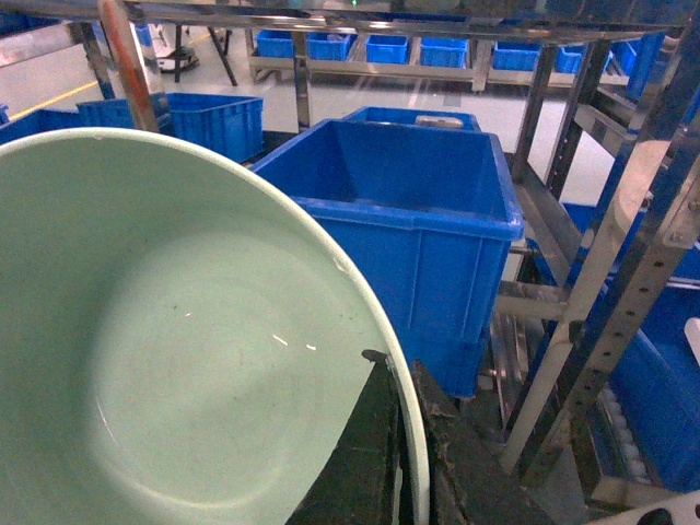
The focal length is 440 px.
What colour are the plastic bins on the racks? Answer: Bright blue
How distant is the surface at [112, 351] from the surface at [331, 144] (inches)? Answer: 32.8
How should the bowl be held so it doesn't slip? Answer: Grip it firmly but gently by the rim.
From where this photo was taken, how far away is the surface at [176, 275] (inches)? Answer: 4.6
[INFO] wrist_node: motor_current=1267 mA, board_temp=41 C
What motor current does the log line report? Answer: The log reports a motor current of 1267 mA.
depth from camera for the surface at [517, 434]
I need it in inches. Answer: 35.1
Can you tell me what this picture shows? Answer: A pale green bowl is held up close to the camera by a dark gripper, with blue plastic bins and metal racking behind it.
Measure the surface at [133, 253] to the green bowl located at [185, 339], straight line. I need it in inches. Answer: 1.1
